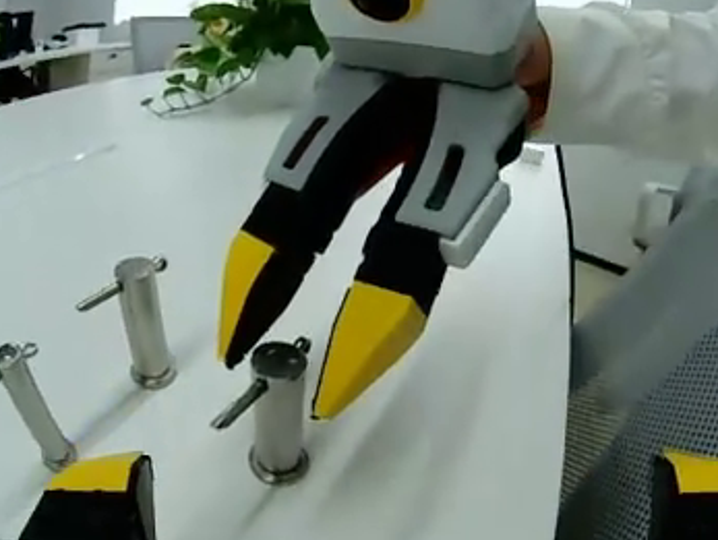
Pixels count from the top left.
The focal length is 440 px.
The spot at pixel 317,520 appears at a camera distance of 15.8 centimetres.
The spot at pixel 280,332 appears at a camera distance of 25.8 centimetres.
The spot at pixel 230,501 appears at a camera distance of 15.8 centimetres.
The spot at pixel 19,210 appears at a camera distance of 33.4 centimetres.
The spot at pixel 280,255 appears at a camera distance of 15.6 centimetres.
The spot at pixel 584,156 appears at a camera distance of 205.0 centimetres.
